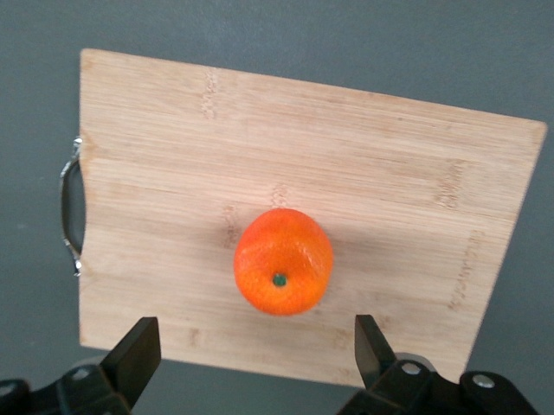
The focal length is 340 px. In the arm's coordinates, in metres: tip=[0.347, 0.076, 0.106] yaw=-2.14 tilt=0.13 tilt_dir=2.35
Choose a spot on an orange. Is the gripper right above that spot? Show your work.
Orange: pixel (283, 254)
Where the gripper would land: (264, 295)
Offset right in the picture ≈ 0.012 m
Offset up in the picture ≈ 0.026 m
Picture right, in the arm's axes = (cos(yaw), sin(yaw)) = (cos(-2.14), sin(-2.14)) = (-0.539, -0.842)
Picture up, in the arm's axes = (-sin(yaw), cos(yaw)) = (0.842, -0.539)
Move = offset right * picture right + offset up * picture up = 0.012 * (-0.539, -0.842) + 0.026 * (0.842, -0.539) = (0.015, -0.024) m
Target = tip + move = (0.347, 0.076) + (0.015, -0.024) = (0.362, 0.052) m
Distance to move = sqrt(0.015^2 + (-0.024)^2) = 0.028 m
Lined up (within 0.02 m)? 0.028 >= 0.02, so no
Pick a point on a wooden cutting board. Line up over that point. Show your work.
Wooden cutting board: pixel (414, 185)
Where the gripper would land: (264, 295)
Offset right in the picture ≈ 0.108 m
Offset up in the picture ≈ 0.060 m
Picture right, in the arm's axes = (cos(yaw), sin(yaw)) = (cos(-2.14), sin(-2.14)) = (-0.539, -0.842)
Picture up, in the arm's axes = (-sin(yaw), cos(yaw)) = (0.842, -0.539)
Move = offset right * picture right + offset up * picture up = 0.108 * (-0.539, -0.842) + 0.060 * (0.842, -0.539) = (-0.008, -0.123) m
Target = tip + move = (0.347, 0.076) + (-0.008, -0.123) = (0.339, -0.047) m
Distance to move = sqrt((-0.008)^2 + (-0.123)^2) = 0.123 m
Already lined up (within 0.02 m)? 0.123 >= 0.02, so no
